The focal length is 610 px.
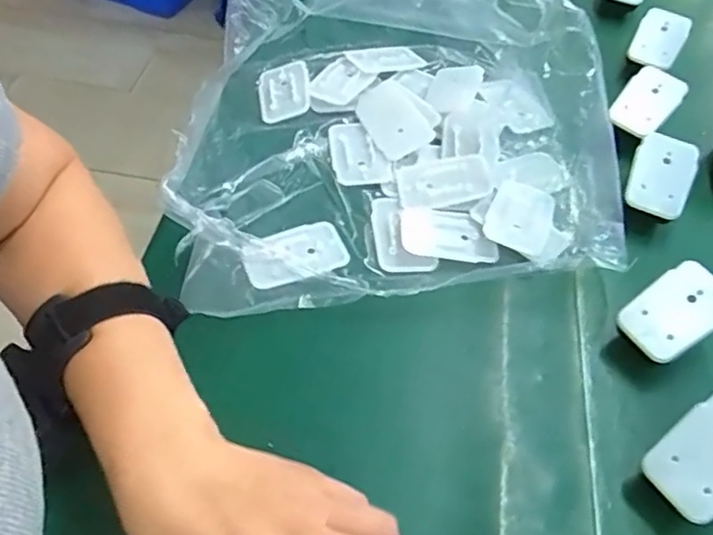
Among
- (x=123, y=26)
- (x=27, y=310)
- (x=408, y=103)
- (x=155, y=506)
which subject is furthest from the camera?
(x=123, y=26)

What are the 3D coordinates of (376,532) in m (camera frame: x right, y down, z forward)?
(0.009, 0.119, 0.271)

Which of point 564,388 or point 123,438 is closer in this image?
point 123,438

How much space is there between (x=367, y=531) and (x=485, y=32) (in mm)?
347

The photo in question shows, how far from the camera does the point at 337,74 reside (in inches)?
20.95

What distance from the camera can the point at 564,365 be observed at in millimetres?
373

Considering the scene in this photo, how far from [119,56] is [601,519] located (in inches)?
68.15

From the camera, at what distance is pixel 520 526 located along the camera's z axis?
0.316 m

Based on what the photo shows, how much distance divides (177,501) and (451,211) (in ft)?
0.870

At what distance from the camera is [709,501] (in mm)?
309

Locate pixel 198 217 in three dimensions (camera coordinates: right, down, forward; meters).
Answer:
(-0.091, -0.029, 0.353)

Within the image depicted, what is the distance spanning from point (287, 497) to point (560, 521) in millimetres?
149

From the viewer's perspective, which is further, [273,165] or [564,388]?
[273,165]

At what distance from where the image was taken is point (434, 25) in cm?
45.0

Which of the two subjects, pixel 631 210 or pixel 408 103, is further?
pixel 408 103

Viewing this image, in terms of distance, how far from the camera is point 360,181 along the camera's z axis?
0.460 meters

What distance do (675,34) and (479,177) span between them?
26.5 centimetres

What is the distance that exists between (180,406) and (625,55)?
49.5cm

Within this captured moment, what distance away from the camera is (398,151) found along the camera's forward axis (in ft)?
1.541

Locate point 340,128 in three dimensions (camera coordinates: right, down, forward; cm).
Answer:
(-1.3, -11.3, 49.2)

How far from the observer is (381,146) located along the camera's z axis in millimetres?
477

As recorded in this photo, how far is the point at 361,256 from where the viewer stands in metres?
0.420

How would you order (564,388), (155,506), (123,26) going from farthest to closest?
(123,26) > (564,388) > (155,506)
